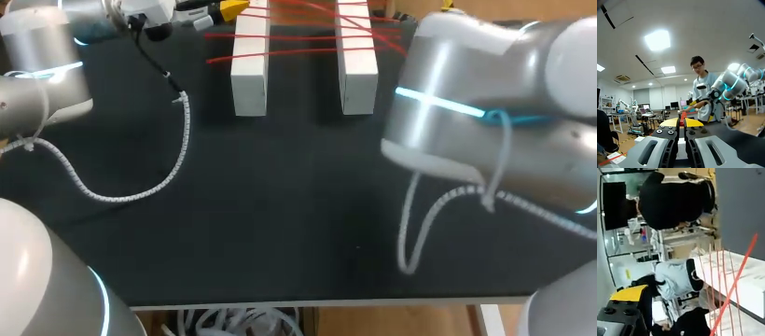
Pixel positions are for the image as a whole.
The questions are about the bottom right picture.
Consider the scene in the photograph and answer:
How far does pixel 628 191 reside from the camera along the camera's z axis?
17.739ft

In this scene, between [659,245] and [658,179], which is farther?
[659,245]

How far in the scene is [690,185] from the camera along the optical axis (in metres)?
1.429

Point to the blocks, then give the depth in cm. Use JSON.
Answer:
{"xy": [754, 282], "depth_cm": 26.6}

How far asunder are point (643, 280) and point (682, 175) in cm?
103.9

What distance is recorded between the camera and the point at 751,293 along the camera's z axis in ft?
0.854

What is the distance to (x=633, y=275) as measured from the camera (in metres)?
6.054

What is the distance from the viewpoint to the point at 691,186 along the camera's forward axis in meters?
1.428

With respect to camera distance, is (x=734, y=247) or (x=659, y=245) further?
(x=659, y=245)

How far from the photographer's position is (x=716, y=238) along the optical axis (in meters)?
2.177

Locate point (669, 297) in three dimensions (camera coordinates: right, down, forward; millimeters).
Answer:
(-138, 435, 1529)

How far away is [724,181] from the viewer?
1.423 ft

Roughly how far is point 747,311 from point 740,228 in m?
0.279

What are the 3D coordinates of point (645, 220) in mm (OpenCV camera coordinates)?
(-341, -272, 1468)

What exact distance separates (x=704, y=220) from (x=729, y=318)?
206.3 cm

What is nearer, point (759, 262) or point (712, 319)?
point (759, 262)

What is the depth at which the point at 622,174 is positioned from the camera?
5.164 metres

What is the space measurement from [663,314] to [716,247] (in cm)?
148.9
